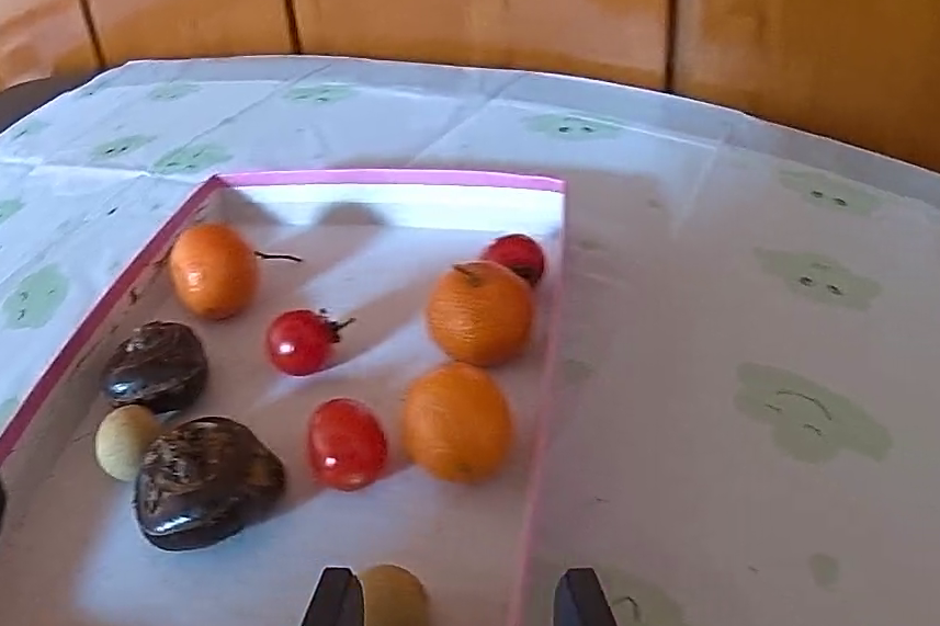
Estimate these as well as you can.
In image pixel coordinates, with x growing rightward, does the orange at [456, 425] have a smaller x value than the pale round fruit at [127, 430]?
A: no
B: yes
A
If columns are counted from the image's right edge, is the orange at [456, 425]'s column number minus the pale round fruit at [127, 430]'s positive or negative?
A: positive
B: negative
B
